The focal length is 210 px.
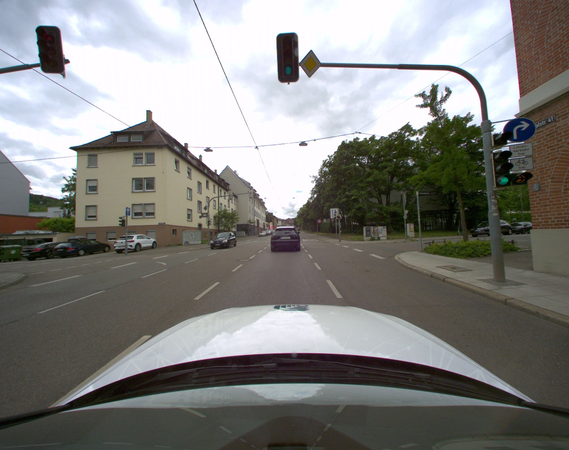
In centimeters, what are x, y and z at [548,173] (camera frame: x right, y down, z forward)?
(640, -122, 523)

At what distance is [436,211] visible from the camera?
39.3m

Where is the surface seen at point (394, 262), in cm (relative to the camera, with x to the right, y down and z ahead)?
(428, 153, 858)

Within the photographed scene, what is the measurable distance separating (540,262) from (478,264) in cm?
146

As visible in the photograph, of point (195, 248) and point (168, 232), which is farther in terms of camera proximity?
point (168, 232)

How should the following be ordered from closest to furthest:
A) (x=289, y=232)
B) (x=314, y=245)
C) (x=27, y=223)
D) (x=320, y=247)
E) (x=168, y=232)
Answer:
(x=289, y=232) < (x=320, y=247) < (x=314, y=245) < (x=168, y=232) < (x=27, y=223)

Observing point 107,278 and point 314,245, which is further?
point 314,245

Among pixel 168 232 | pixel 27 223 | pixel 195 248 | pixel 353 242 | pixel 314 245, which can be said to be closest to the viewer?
pixel 314 245

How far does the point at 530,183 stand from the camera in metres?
5.64

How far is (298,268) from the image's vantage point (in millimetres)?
7760

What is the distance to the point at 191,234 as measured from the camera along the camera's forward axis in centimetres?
2442

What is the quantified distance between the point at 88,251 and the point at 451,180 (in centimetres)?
2882

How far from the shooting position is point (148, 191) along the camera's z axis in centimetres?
2357

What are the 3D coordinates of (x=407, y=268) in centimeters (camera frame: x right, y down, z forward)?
(412, 153, 740)

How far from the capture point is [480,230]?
22607mm

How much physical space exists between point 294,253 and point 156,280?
749 centimetres

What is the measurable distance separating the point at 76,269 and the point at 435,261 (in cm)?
1557

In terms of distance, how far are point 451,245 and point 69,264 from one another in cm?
1984

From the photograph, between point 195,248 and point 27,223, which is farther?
point 27,223

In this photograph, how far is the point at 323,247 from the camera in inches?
616

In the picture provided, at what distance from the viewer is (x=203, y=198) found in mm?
33739

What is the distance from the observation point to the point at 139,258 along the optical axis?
43.2 ft

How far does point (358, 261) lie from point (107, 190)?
27713 millimetres
